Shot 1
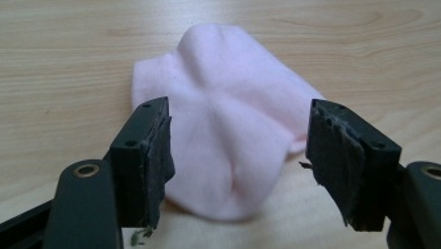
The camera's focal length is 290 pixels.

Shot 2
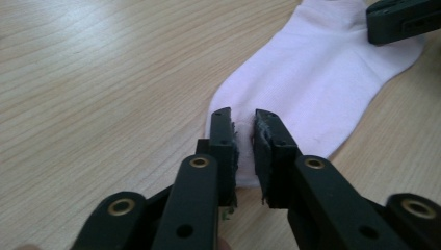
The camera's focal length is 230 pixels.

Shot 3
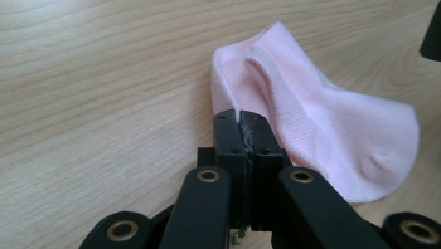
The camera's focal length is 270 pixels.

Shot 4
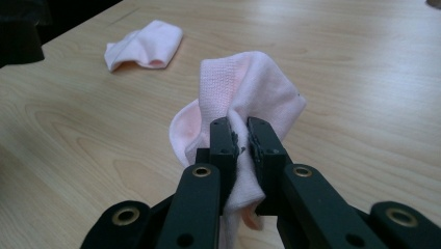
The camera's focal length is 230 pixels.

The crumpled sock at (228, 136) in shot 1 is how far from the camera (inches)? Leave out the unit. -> 4.9
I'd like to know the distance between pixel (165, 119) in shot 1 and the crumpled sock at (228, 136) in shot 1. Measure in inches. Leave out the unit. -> 1.5
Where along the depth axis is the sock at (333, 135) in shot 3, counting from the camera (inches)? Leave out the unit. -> 5.3
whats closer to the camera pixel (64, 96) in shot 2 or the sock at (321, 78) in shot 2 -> pixel (64, 96) in shot 2
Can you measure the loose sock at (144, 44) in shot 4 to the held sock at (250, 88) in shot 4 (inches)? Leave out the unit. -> 10.0
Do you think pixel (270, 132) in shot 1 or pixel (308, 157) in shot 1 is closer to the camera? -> pixel (308, 157) in shot 1
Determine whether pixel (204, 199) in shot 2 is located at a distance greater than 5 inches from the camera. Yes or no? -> No.
